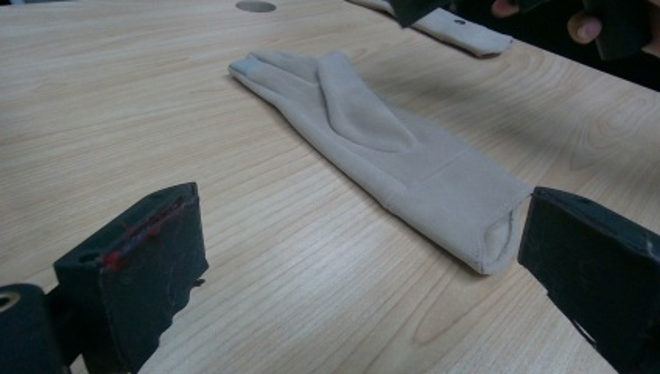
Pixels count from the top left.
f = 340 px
The glove at [389, 147] — depth? Tell me briefly. Answer null if you can't see it. About 230 mm from the camera.
Find the depth of the point at [175, 142]. Tell me briefly. About 209 mm.
